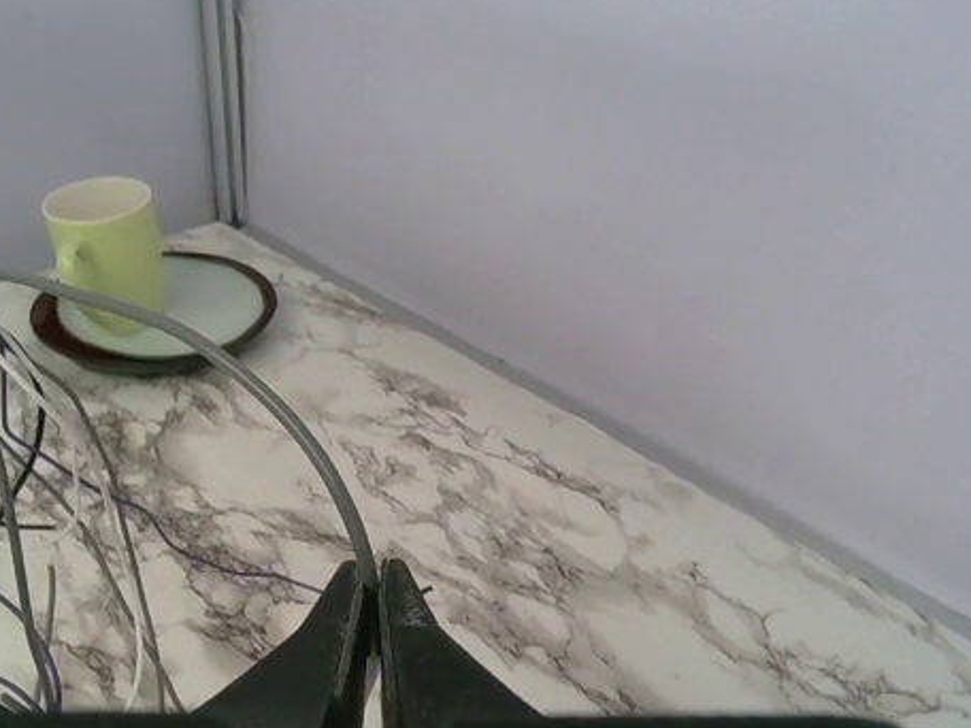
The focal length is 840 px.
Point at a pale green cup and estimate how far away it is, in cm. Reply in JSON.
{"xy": [99, 218], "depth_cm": 67.0}
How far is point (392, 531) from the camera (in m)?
0.537
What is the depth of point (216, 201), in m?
0.962
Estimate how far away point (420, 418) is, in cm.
63.9
